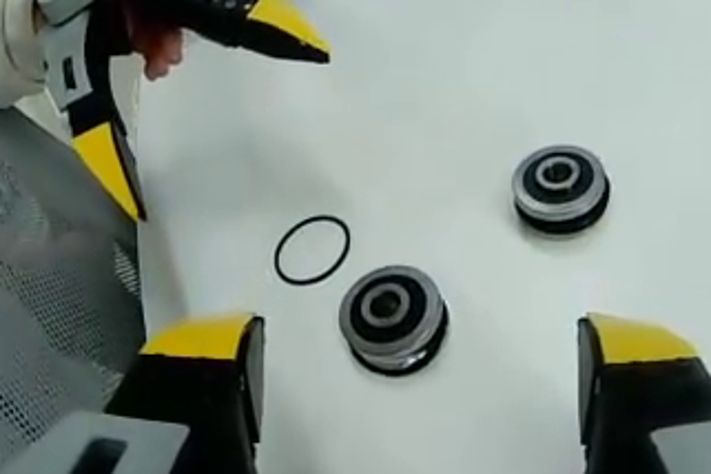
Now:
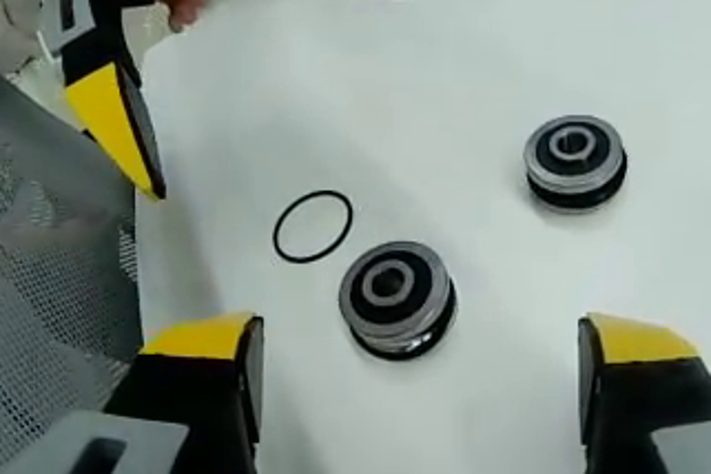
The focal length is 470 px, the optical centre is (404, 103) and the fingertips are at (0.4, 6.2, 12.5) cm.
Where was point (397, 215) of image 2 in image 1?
[391, 242]
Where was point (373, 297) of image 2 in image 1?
[371, 318]
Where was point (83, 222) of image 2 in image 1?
[81, 235]
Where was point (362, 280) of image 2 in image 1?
[360, 302]
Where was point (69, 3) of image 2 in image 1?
[70, 68]
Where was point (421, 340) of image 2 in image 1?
[416, 357]
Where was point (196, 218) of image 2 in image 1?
[196, 240]
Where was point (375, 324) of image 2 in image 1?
[373, 343]
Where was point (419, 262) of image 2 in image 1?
[414, 285]
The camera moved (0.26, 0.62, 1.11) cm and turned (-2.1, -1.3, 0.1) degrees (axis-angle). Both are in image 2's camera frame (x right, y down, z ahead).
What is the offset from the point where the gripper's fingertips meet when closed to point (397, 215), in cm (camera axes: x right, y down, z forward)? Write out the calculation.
Match in image 1: (391, 242)
Lens distortion: small
With the camera's turn undone = (391, 242) rotated by (2.1, 1.3, -0.1) degrees = (402, 223)
Parallax in y = 223 − 215 = 8 px, too small to triangulate
Depth by eye ≈ 20.9 cm
Right of the camera = (x − centre x) × depth / focal length = (397 − 404) × 20.9 / 470 = -0.3 cm
Down from the camera = (y − centre y) × depth / focal length = (215 − 103) × 20.9 / 470 = 5.0 cm
From the fingertips = (right, down, depth) − fingertips = (-0.3, 5.0, 20.9) − (0.4, 6.2, 12.5) = (-0.7, -1.2, 8.4) cm
Between the fingers? no
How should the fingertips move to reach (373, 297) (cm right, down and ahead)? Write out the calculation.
Match in image 1: (371, 318)
Lens distortion: too large to triangulate
Depth by eye ≈ 15.3 cm
Right of the camera ≈ -1.1 cm
Down from the camera ≈ 6.8 cm
From the fingertips = (right, down, depth) − fingertips = (-1.1, 6.8, 15.3) − (0.4, 6.2, 12.5) = (-1.5, 0.6, 2.8) cm
Between the fingers? no
